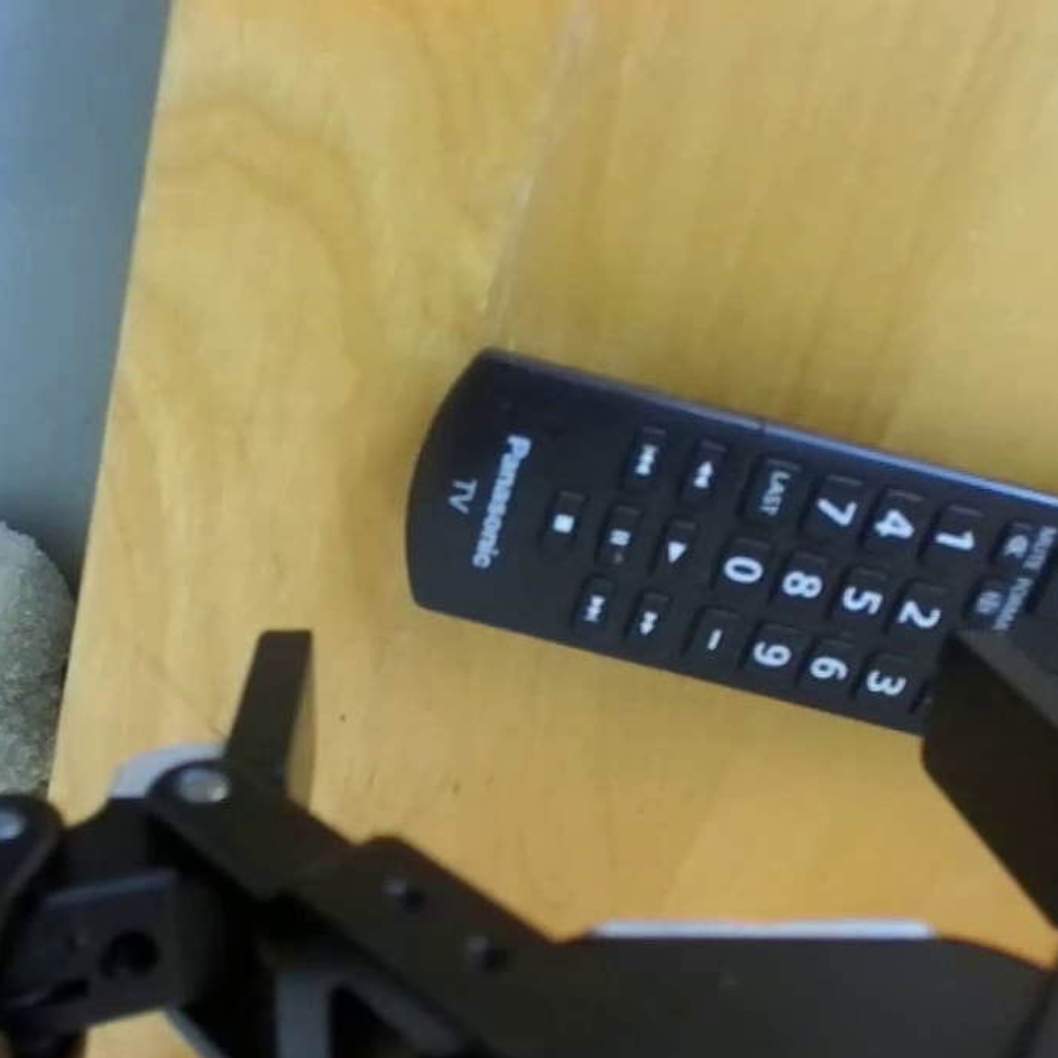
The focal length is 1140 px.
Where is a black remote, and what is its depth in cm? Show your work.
Pixel: (675, 535)
Edges: (877, 724), (943, 469)
Size in the image = √((943 - 877)² + (724 - 469)²) = 263 px
Actual size ≈ 4.8 cm
Depth = focal length · actual size / size in the image = 1140 · 4.8 / 263 = 20.8 cm
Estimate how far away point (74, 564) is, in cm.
51.2
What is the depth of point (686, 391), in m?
0.214
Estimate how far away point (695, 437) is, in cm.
19.0
